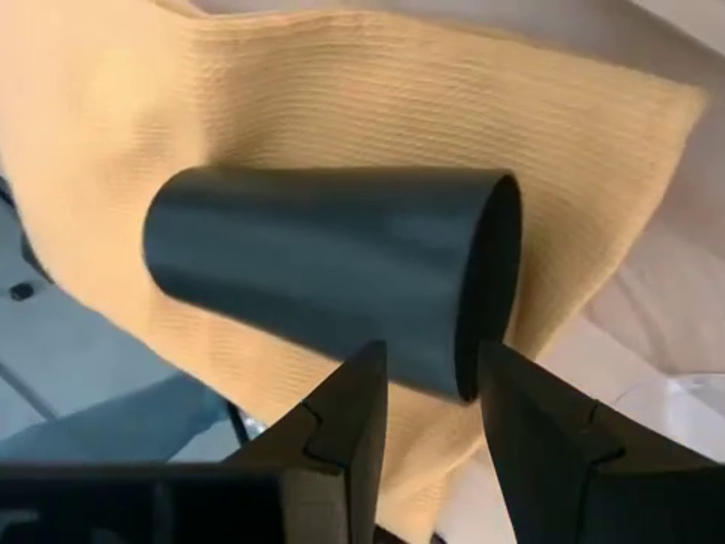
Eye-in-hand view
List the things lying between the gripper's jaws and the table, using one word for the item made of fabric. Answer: Cloth
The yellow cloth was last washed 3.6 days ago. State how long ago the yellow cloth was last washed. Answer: The yellow cloth was last washed 3.6 days ago.
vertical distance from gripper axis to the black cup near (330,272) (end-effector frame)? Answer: The up/down move of the end effector in its own frame that lines it up with the black cup near (330,272) is 0.005 metres up.
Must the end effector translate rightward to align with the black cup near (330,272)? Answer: no
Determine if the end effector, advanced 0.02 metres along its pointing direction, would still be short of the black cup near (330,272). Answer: yes
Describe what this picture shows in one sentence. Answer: A dark cup lies on its side on a yellow cloth, with the two black jaws of a gripper at its rim.
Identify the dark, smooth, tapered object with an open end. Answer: It is a cup lying on its side.
